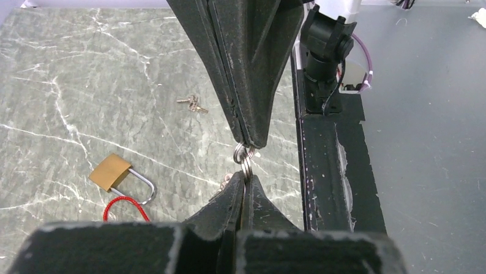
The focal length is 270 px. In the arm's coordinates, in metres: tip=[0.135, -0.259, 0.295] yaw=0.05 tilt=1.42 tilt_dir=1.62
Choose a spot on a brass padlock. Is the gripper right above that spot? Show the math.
Brass padlock: at (109, 174)
Spot straight below the gripper: (248, 179)
Gap right in the image ≈ -0.250 m
Gap up in the image ≈ 0.125 m
Image right, in the arm's axes = (cos(yaw), sin(yaw)) = (cos(0.05), sin(0.05)) = (0.999, 0.050)
Image up, in the arm's axes = (-sin(yaw), cos(yaw)) = (-0.050, 0.999)
Move = gap right * image right + gap up * image up = -0.250 * (0.999, 0.050) + 0.125 * (-0.050, 0.999) = (-0.256, 0.112) m
New position = tip + move = (0.135, -0.259) + (-0.256, 0.112) = (-0.121, -0.147) m
Distance to move = sqrt((-0.256)^2 + 0.112^2) = 0.279 m
Lined up (within 0.02 m)? 0.279 >= 0.02, so no
